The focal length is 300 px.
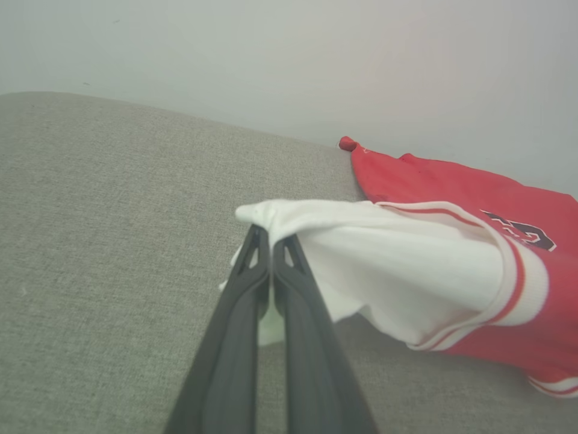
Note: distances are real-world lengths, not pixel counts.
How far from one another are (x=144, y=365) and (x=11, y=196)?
0.532 feet

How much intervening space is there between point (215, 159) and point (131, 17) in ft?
1.03

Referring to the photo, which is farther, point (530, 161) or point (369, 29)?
point (530, 161)

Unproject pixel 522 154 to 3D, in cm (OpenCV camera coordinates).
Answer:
(44.9, -12.1, 55.7)

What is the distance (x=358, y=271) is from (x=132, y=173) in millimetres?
215

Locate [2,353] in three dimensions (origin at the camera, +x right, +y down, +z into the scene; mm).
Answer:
(-136, 65, 130)

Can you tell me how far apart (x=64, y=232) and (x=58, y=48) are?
441 mm

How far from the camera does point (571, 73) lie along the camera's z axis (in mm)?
456

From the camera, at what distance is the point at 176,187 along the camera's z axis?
240mm

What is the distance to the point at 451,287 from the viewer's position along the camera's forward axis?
11.0cm

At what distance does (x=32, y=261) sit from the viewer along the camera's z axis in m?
0.17

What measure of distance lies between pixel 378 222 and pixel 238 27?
437 mm

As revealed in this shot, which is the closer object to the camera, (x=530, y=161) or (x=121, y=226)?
(x=121, y=226)

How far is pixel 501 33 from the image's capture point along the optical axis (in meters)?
0.42

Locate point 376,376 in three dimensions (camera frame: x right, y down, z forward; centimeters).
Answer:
(4.9, 9.0, 16.7)

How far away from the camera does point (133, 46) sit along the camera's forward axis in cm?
43.7

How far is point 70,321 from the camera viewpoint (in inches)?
5.82

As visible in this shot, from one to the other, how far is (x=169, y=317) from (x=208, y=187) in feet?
0.39

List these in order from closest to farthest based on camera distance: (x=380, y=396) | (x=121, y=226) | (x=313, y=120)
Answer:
(x=380, y=396) < (x=121, y=226) < (x=313, y=120)

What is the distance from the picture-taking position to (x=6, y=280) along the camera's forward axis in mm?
154

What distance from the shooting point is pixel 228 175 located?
27.1cm

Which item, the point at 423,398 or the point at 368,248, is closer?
the point at 368,248

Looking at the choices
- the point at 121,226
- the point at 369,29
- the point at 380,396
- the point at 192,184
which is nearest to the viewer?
the point at 380,396
